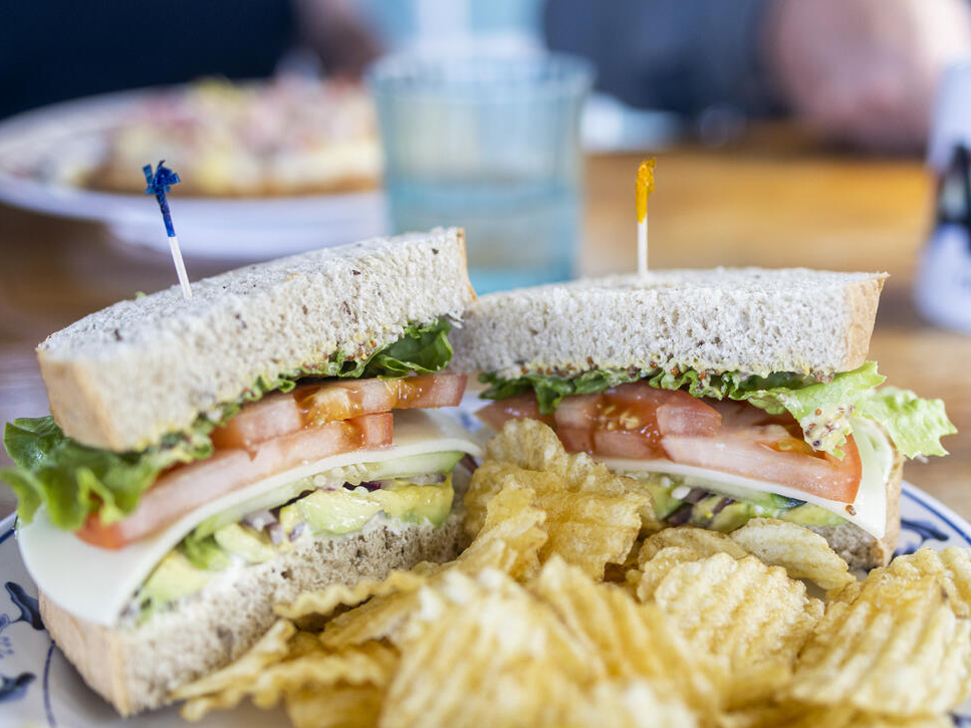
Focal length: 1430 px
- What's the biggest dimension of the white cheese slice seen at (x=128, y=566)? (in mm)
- ~97 mm.
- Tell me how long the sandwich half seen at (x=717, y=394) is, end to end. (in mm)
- ~128 mm.
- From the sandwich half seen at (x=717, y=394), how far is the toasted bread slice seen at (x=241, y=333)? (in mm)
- ~120 mm.
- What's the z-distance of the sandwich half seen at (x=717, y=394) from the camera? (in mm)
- ~366 mm.
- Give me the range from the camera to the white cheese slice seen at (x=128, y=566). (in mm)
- ~306 mm.
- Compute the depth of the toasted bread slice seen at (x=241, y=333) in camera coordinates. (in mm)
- ~325 mm.
